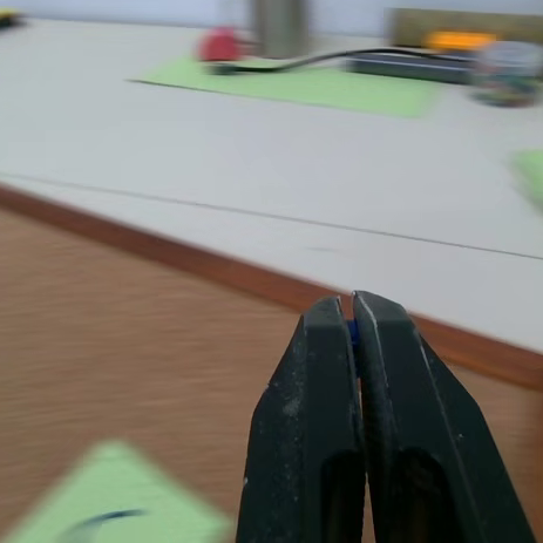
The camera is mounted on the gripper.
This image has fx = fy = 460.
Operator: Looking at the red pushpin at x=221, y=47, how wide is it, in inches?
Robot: about 1.7 inches
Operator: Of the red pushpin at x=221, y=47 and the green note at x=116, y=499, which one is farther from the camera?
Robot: the red pushpin
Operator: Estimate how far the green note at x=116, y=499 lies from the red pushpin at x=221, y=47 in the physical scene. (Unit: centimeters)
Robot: about 46.0 centimeters
